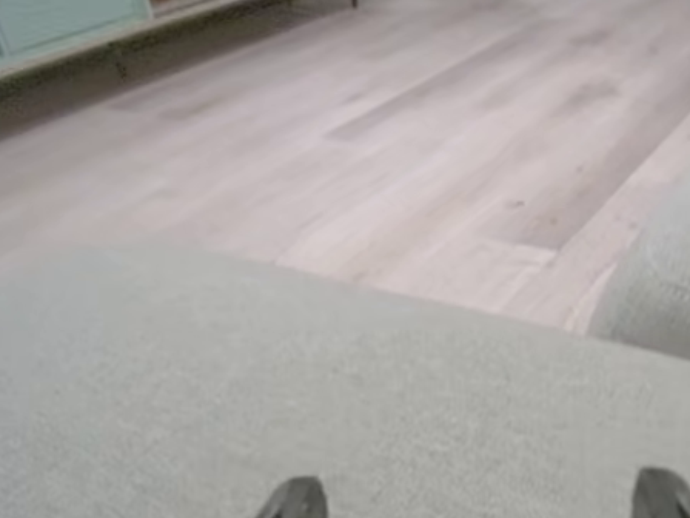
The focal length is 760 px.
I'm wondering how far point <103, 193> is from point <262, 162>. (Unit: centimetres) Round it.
Close to 32 centimetres.
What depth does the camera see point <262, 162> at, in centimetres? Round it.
I'd say 175 centimetres.
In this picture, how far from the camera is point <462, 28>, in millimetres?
Roughly 2609 millimetres.
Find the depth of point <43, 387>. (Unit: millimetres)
That's 381 millimetres.
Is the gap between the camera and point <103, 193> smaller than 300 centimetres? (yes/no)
yes
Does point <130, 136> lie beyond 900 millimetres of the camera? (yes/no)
yes
